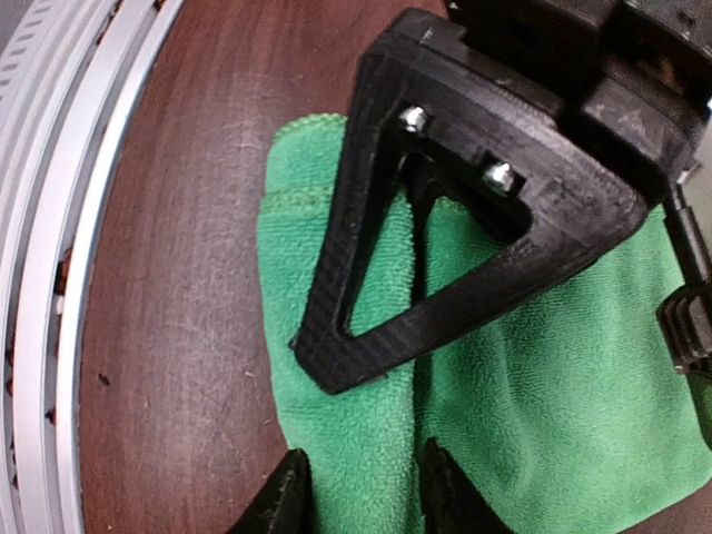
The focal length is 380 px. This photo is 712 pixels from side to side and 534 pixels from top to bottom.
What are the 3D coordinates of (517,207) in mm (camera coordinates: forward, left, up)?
(64, -28, 10)

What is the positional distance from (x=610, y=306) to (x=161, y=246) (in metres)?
0.18

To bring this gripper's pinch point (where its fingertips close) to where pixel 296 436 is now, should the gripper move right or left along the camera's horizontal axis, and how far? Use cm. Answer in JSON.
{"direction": "left", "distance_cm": 1.9}

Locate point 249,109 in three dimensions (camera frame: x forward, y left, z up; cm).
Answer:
(14.1, 4.6, 6.3)

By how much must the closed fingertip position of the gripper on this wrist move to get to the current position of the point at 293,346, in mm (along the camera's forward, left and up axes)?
(0, 19, 34)

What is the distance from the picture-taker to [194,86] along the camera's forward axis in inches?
5.54

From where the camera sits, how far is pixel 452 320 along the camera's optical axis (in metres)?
0.07

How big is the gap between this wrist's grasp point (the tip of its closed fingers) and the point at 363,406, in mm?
21

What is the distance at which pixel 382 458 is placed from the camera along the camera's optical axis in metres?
0.09

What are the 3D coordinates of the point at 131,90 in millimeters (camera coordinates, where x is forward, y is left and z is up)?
(138, 105, 80)

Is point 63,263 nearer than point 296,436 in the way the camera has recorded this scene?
No

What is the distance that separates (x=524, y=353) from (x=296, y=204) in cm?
9.2

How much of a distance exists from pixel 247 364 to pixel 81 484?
0.10m

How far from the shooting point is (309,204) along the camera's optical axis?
0.296 feet

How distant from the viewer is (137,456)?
0.387 feet

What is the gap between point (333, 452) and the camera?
0.287 feet

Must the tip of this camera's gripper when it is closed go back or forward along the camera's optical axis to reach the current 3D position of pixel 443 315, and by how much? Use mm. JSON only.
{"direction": "back", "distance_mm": 18}

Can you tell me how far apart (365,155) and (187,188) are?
0.294 ft

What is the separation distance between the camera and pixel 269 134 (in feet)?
0.46

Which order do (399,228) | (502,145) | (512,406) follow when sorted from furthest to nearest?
1. (512,406)
2. (399,228)
3. (502,145)

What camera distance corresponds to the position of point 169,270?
0.13 meters

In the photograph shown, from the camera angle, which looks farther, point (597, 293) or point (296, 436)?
point (597, 293)

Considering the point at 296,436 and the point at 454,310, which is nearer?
the point at 454,310

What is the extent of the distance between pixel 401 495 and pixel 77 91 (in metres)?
0.21

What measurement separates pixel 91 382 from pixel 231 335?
6.7cm

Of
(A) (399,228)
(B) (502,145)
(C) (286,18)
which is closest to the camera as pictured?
(B) (502,145)

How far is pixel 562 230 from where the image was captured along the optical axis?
0.189 ft
